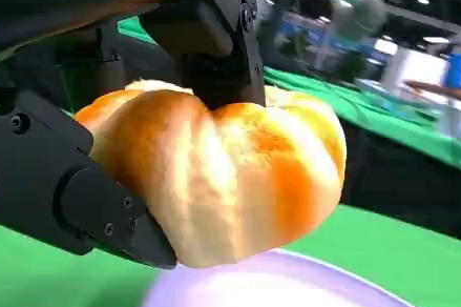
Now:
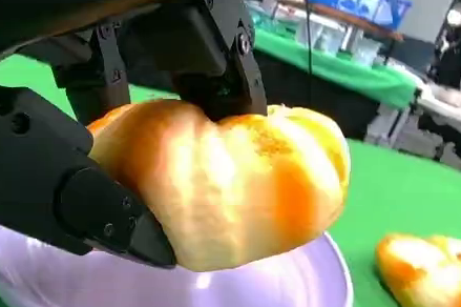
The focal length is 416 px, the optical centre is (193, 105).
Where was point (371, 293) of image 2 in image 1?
out of view
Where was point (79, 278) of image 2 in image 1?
out of view
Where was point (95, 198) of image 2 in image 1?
on the gripper
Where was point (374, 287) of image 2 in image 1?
out of view
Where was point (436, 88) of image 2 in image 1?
out of view
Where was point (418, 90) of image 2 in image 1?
out of view
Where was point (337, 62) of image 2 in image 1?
out of view
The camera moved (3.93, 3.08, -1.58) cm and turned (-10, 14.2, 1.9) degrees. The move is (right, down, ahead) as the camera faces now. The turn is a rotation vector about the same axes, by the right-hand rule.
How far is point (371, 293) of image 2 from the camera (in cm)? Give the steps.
Same point in image 1: out of view, so can't triangulate
Estimated depth ≈ 23.7 cm
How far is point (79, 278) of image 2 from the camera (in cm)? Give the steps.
Same point in image 1: out of view, so can't triangulate
Estimated depth ≈ 17.5 cm
